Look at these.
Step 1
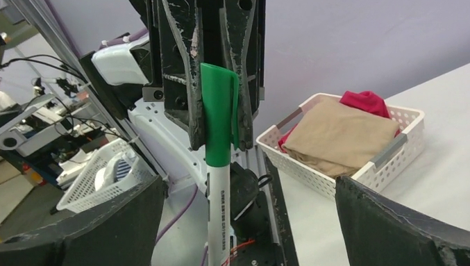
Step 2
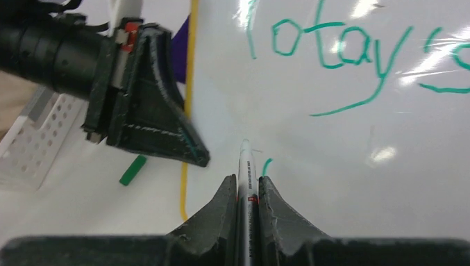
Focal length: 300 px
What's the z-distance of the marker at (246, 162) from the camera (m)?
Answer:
0.179 metres
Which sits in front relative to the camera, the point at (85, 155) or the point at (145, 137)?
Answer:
The point at (145, 137)
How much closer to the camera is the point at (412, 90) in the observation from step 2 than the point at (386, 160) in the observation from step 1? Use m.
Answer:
0.265 metres
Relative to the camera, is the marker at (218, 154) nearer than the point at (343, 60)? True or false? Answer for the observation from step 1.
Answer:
True
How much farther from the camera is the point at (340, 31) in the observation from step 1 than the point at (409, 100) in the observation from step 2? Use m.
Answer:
0.502 metres
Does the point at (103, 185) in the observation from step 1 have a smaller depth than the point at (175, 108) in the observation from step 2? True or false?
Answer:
False
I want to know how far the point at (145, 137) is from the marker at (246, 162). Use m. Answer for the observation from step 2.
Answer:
0.121 metres
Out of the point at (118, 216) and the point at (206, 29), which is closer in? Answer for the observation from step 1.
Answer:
The point at (118, 216)
